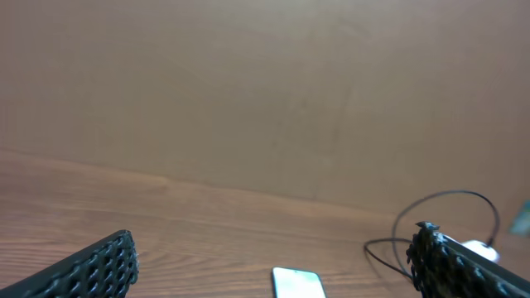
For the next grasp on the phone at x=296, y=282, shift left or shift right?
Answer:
right
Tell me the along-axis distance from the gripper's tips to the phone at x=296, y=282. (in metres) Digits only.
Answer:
0.196
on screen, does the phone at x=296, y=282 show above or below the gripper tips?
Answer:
below
